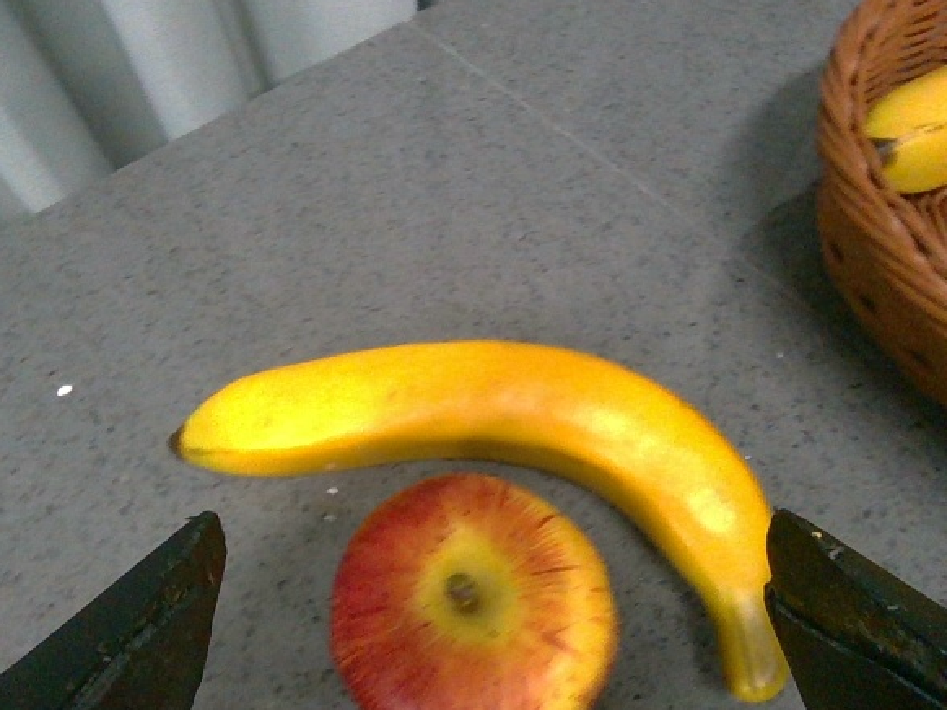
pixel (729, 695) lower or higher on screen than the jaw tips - lower
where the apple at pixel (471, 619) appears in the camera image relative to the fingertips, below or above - below
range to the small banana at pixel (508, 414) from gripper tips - 0.091m
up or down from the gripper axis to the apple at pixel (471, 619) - down
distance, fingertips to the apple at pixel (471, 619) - 0.046m
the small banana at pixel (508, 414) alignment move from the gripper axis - 0.015m to the right, then 0.033m down
